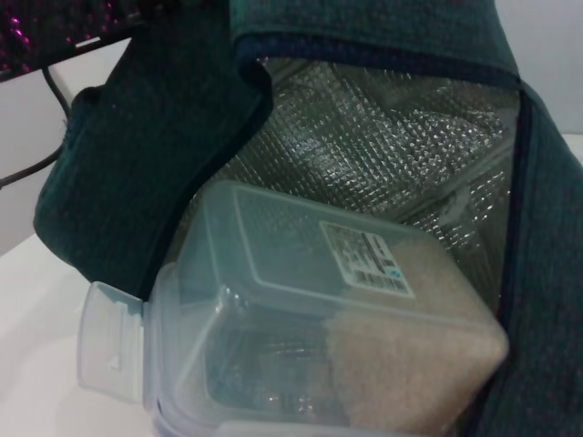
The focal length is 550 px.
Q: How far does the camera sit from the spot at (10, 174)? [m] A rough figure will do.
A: 0.95 m
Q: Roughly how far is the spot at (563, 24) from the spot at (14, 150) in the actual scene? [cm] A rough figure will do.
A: 89 cm
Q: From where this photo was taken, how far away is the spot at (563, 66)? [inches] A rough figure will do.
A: 13 in
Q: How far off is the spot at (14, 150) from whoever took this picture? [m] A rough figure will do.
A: 0.94 m
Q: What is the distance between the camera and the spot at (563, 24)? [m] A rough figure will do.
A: 0.31 m
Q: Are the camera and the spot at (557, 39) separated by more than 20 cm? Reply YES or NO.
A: YES
